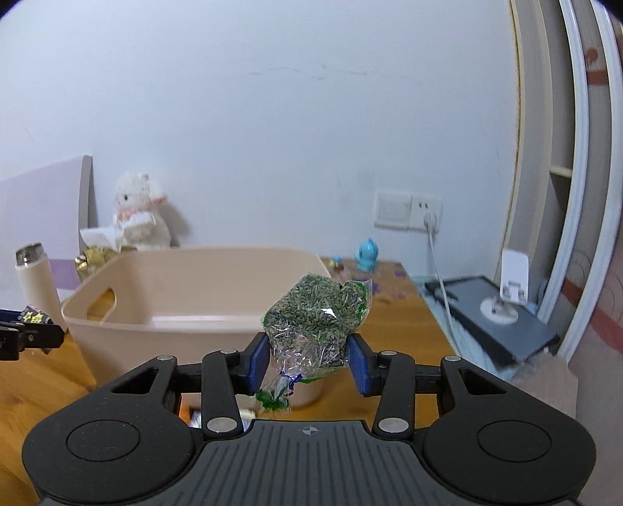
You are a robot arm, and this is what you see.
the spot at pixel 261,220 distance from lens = 27.8 inches.
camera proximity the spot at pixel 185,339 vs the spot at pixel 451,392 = The spot at pixel 451,392.
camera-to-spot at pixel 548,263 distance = 26.9 inches.
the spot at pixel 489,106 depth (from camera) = 22.0 inches.
